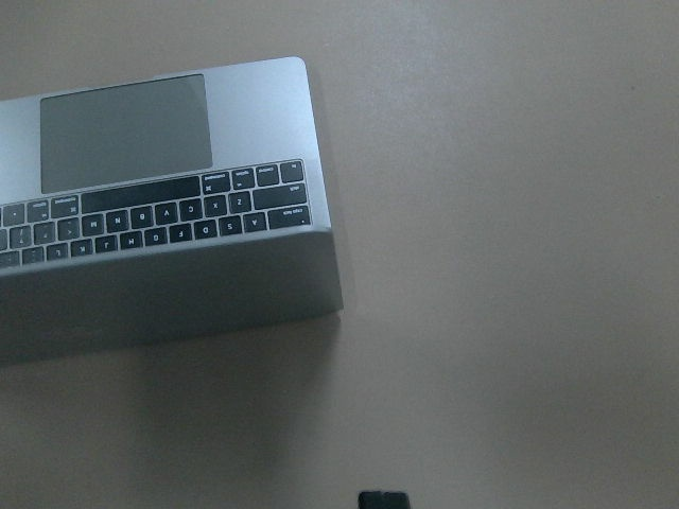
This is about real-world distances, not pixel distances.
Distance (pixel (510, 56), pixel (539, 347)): 0.24 metres
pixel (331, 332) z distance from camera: 0.37 metres
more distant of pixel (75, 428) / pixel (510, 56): pixel (510, 56)
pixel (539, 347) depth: 0.36 metres
